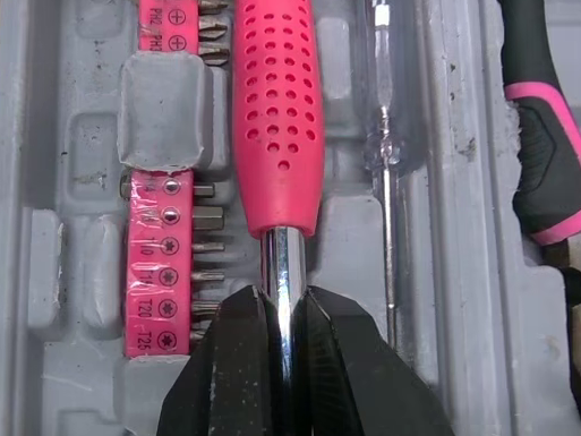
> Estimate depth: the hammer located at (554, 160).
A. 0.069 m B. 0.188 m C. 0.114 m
C
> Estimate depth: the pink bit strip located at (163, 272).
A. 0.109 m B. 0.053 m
A
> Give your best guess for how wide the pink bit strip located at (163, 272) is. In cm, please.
1.6 cm.
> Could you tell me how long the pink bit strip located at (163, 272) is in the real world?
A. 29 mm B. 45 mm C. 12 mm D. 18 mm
B
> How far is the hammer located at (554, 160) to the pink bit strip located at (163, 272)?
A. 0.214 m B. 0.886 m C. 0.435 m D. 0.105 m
D
